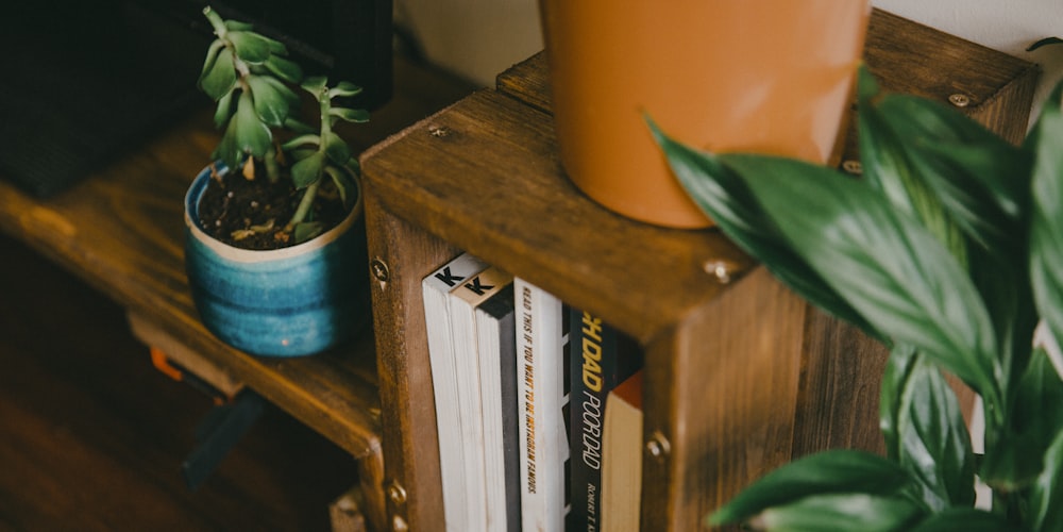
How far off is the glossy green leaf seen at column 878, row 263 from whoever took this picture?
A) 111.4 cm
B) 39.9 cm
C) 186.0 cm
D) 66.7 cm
D) 66.7 cm
